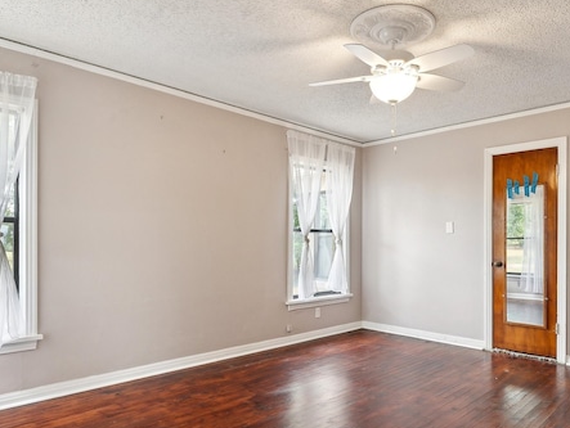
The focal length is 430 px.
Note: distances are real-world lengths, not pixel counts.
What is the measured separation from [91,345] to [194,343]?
98 cm

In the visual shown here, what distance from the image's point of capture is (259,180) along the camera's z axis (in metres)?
4.97

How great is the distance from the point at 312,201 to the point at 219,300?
1.71 meters

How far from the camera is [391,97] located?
2.94 meters

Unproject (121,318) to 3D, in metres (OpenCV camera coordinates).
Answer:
(-1.42, 0.92, 3.82)

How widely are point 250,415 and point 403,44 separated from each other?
2.87m

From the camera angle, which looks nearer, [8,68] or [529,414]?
[529,414]

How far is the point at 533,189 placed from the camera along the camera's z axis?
453 cm

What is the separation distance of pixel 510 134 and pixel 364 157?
2039mm

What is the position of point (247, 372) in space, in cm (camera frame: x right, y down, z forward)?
(-35, 151, 402)

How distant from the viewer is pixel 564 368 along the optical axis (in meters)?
3.97

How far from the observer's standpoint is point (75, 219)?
363cm

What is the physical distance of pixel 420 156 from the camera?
219 inches

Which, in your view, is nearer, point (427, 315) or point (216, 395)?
point (216, 395)

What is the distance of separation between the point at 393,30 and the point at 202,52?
147 cm

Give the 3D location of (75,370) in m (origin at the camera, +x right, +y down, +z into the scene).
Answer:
(-1.70, 1.29, 3.54)

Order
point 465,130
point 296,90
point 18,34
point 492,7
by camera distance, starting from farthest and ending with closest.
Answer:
point 465,130, point 296,90, point 18,34, point 492,7

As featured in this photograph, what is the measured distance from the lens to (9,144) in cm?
334

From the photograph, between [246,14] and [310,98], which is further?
[310,98]

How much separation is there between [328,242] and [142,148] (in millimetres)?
2707

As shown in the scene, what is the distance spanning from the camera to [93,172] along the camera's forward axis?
3.76 meters

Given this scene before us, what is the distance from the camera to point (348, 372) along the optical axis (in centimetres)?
399

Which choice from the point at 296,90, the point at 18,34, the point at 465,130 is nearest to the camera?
the point at 18,34
